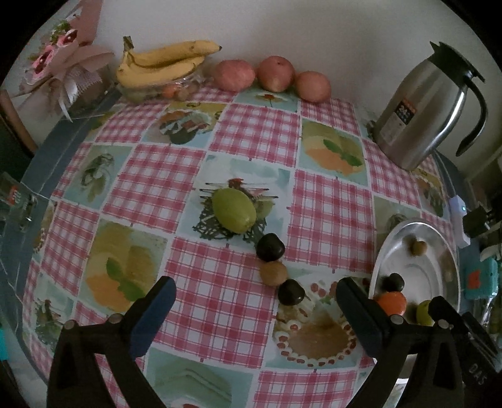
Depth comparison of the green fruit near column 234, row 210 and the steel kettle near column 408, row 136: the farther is the steel kettle.
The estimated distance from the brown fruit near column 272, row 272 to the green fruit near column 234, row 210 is 69 mm.
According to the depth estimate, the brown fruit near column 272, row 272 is 175 mm from the camera.
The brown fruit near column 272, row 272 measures 26 mm across.
